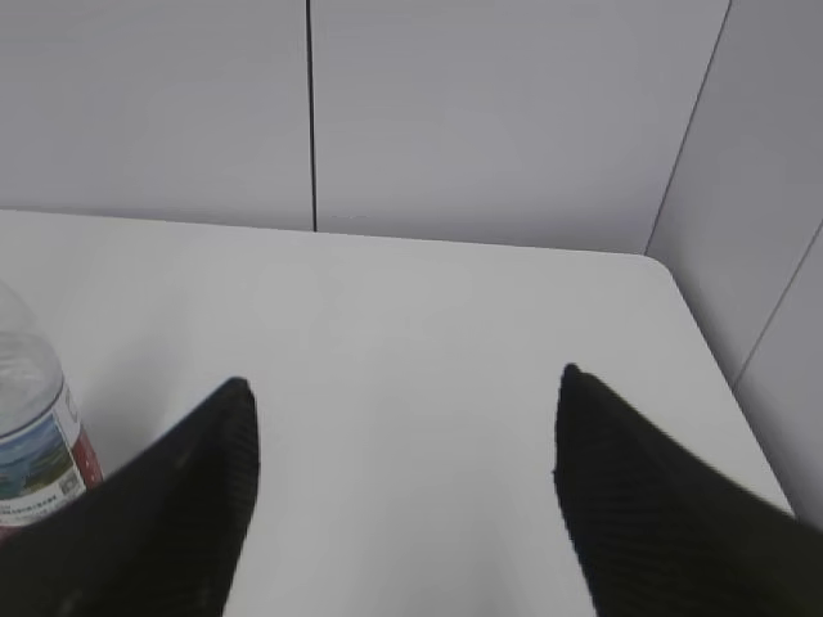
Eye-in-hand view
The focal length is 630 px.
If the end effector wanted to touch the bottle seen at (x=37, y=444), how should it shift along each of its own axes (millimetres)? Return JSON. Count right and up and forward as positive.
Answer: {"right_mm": -183, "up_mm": -132, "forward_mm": 164}
